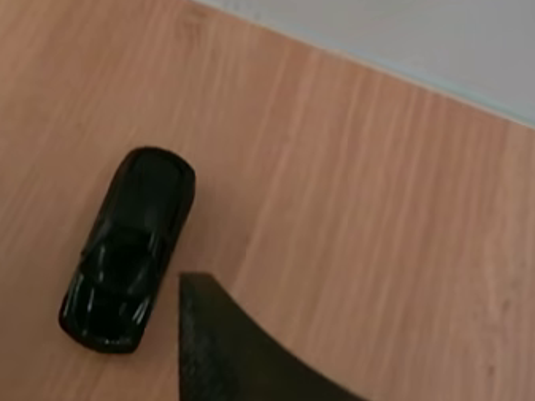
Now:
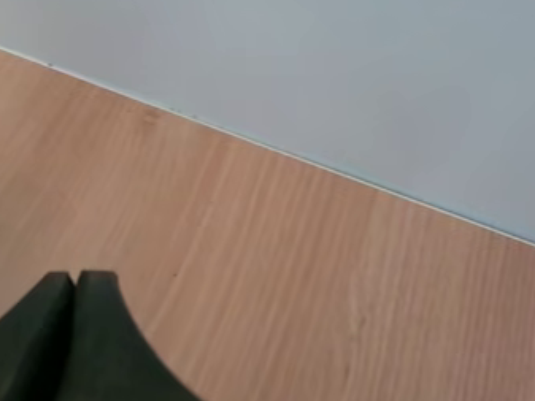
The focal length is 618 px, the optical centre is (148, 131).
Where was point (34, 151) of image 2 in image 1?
[35, 63]
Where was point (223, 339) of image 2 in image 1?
[320, 332]
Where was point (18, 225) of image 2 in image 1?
[20, 171]
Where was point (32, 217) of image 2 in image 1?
[39, 159]
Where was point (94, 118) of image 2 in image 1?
[118, 17]
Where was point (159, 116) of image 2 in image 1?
[208, 15]
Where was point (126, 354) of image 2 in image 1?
on the gripper
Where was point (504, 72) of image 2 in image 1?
out of view
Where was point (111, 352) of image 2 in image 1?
on the gripper
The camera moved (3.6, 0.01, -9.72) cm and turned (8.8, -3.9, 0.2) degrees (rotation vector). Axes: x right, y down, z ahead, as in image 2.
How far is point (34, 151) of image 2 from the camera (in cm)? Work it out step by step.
In image 1: (35, 63)
Lens distortion: small
With the camera's turn undone = (35, 63) rotated by (-8.8, 3.9, -0.2) degrees = (78, 159)
Disparity in x = 78 − 34 = 44 px
Pixels from centre = 78 − 148 = -70 px
Depth = (focal length × move right − pixels from centre × move ahead) / disparity = (618 × 3.6 − (-70) × (-9.72)) / 44 = (2224.8 − 680.4) / 44 = 1544.4 / 44 = 35.1 cm
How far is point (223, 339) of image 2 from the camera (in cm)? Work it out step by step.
In image 1: (320, 332)
Lens distortion: small
With the camera's turn undone = (320, 332) rotated by (-8.8, 3.9, -0.2) degrees = (380, 449)
Disparity in x = 380 − 223 = 157 px
Pixels from centre = 380 − 148 = 232 px
Depth = (focal length × move right − pixels from centre × move ahead) / disparity = (618 × 3.6 − 232 × (-9.72)) / 157 = (2224.8 − (-2255.04)) / 157 = 4479.84 / 157 = 28.5 cm
